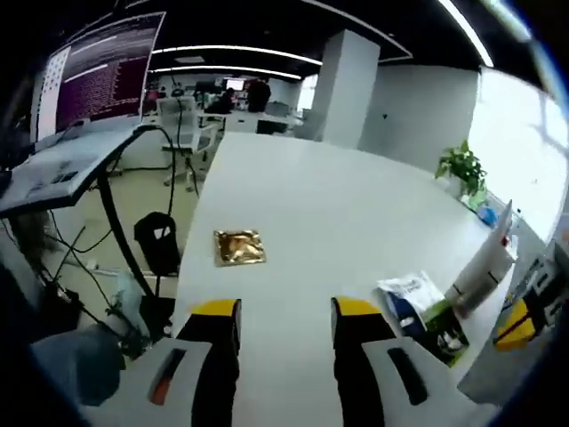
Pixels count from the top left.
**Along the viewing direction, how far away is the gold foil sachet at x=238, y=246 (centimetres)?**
23.5 centimetres.

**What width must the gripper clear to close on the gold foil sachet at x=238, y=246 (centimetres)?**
6.2 centimetres.

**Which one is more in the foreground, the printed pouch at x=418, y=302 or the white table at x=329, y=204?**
The printed pouch.

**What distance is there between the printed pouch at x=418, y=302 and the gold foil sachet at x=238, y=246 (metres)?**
0.253 metres.

